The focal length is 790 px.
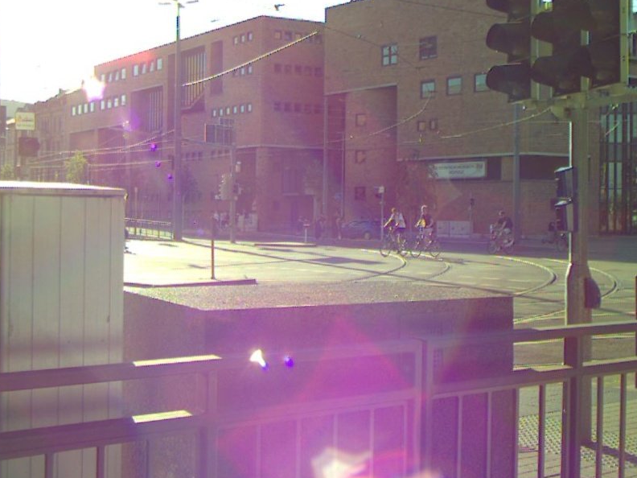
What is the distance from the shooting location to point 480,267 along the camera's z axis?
2272 centimetres

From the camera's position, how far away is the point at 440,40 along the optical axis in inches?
2732

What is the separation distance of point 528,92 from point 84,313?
26.1 ft

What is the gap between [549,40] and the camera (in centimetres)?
529

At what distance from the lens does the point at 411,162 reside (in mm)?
64926

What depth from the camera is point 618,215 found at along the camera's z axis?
69.9 metres

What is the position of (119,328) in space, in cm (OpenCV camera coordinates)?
(-257, 112, 1000)

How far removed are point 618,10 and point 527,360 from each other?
4.90 m

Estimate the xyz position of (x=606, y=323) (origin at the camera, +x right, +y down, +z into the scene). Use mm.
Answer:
(4048, 1143, 12310)

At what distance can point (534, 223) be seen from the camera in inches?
2598

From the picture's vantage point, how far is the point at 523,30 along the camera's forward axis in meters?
5.27

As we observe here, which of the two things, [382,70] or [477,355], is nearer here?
[477,355]

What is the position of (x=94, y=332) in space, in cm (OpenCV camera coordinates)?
(-278, 113, 960)

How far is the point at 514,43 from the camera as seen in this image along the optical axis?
5548 millimetres

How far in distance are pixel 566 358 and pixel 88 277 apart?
12.0 metres

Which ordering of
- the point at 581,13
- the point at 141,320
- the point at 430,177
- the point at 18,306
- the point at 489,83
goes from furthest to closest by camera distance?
1. the point at 430,177
2. the point at 18,306
3. the point at 141,320
4. the point at 489,83
5. the point at 581,13

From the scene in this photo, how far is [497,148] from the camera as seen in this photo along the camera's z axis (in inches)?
2618

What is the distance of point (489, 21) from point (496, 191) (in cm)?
6254

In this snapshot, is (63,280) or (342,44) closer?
(63,280)

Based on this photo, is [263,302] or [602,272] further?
[602,272]

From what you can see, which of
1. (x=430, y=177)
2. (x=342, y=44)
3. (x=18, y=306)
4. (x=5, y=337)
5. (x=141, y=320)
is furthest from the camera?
(x=342, y=44)

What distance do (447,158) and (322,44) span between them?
58.5 ft

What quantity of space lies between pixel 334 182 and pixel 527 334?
59.8 m
